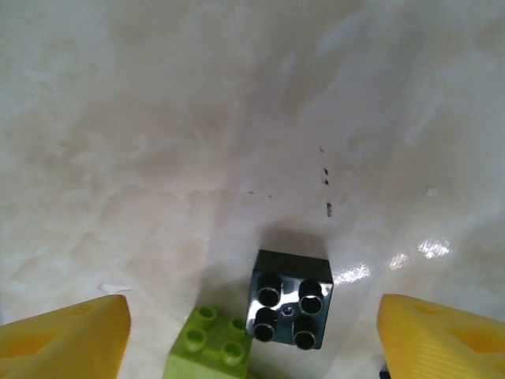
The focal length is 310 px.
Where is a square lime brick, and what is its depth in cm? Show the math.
Location: (211, 349)
Edges: (174, 342), (251, 342)
Size in pixels = 251 - 174 = 77 px
Real size ≈ 3.3 cm
Distance = focal length * real size / size in pixels = 310 * 3.3 / 77 = 13.3 cm
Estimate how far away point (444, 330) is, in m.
0.07
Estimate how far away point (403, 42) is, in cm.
11.1
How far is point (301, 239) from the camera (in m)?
0.14
